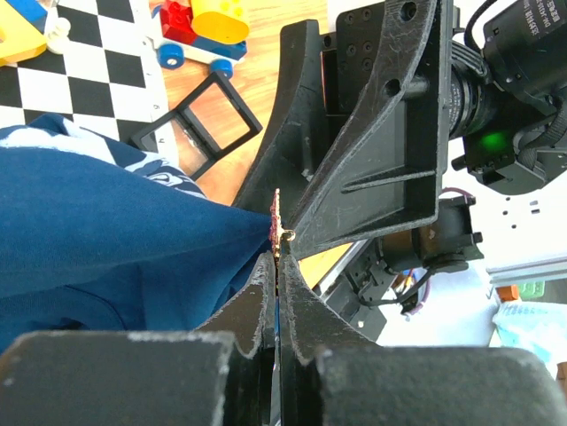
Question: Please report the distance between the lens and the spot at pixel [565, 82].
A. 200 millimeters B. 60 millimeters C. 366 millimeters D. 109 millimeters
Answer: A

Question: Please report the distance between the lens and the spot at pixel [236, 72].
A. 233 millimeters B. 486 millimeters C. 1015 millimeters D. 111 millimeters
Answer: B

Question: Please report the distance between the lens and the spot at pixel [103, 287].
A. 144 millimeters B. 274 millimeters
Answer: B

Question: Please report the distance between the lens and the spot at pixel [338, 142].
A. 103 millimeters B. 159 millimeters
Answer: B

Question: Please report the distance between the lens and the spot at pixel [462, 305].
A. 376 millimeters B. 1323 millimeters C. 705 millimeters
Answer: C

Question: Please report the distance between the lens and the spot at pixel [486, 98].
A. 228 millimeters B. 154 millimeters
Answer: A

